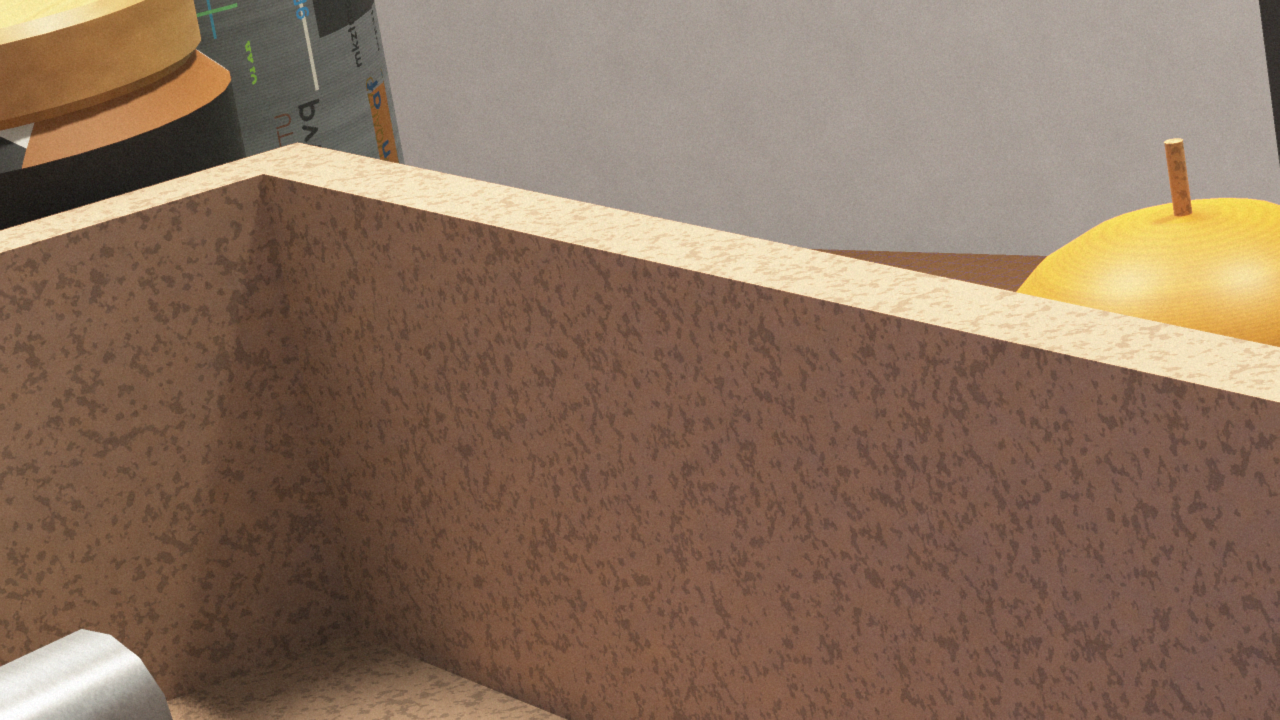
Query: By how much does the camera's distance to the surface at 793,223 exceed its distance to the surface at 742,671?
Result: 3657 millimetres.
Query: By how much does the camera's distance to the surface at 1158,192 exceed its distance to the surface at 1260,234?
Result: 3362 millimetres.
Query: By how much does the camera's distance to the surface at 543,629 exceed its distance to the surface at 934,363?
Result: 99 millimetres.
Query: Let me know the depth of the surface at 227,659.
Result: 615 millimetres.
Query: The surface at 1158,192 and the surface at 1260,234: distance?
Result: 3389 millimetres.
